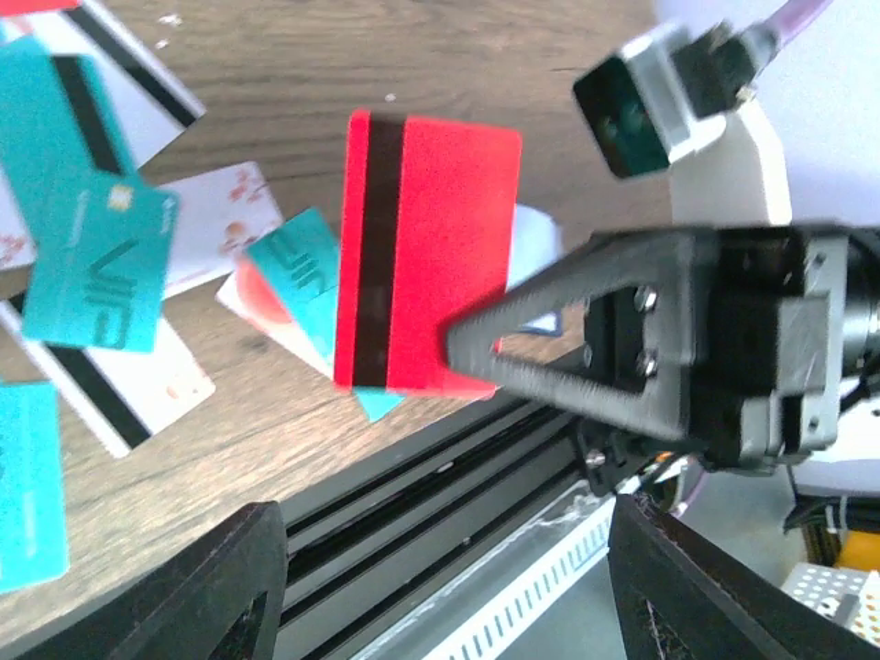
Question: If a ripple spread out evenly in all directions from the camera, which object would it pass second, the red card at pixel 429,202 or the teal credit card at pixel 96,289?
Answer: The teal credit card.

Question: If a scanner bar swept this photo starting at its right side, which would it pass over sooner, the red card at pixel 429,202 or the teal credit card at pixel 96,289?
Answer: The red card.

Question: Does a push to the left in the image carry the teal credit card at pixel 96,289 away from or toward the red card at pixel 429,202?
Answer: Away from.

